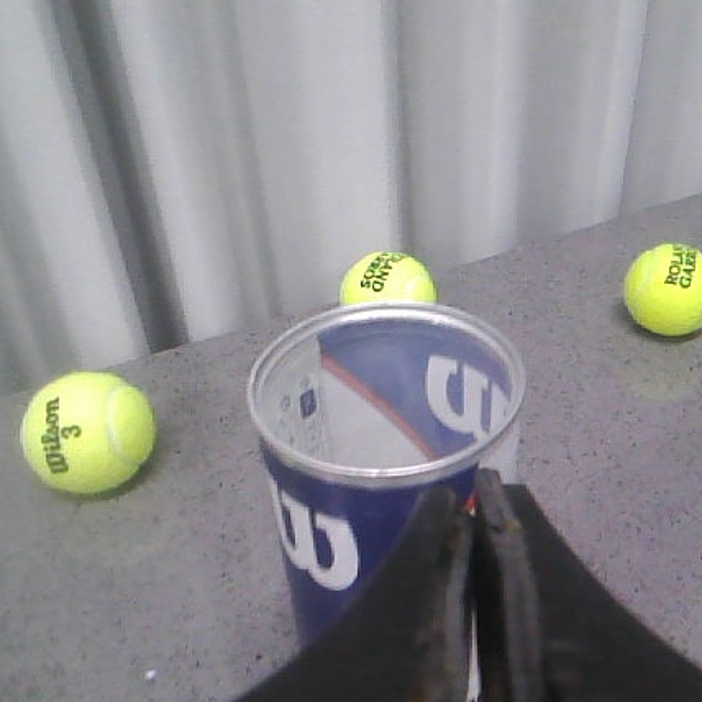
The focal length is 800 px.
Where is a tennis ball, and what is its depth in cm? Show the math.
Location: (87, 427)
Edges: (87, 373), (87, 492)
Apparent size = 492 − 373 = 119 px
Real size ≈ 6.5 cm
Distance from the camera = focal length × real size ÷ apparent size = 800 × 6.5 ÷ 119 = 43.7 cm
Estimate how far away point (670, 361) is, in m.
0.570
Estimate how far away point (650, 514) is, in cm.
45.4
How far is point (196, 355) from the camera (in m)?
0.575
